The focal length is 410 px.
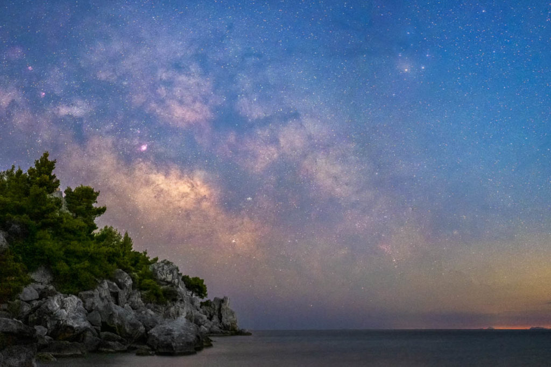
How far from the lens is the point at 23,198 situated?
5275cm

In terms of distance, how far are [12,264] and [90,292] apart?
1045 centimetres

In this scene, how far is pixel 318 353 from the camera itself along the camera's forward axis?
59531 millimetres

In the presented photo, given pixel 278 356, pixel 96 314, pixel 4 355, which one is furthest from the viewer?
pixel 278 356

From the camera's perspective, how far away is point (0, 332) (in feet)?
76.0

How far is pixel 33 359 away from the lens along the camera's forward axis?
972 inches

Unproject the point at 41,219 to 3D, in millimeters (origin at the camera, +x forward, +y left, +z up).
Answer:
(52094, 29553, -4557)

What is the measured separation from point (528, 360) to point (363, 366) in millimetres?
28182

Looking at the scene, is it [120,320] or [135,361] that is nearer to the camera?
[135,361]

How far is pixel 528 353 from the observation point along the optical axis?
227ft

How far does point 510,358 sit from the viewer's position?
58719 mm

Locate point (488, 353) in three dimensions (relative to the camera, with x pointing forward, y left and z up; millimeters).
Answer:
(69062, -35753, -28494)

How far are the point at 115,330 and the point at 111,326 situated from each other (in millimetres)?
590

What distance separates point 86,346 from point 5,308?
26.8 feet

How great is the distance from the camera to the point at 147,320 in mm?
54000

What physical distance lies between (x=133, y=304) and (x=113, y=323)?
1987cm

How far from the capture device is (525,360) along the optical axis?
5581cm

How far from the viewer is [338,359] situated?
5162 centimetres

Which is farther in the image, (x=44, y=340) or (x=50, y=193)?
(x=50, y=193)

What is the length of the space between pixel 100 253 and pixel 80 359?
79.7 feet

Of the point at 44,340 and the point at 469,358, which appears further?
the point at 469,358

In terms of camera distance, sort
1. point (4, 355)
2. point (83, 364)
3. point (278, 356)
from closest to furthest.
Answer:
point (4, 355) → point (83, 364) → point (278, 356)

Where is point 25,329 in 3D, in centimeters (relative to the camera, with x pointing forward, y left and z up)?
(2430, 1474, -863)
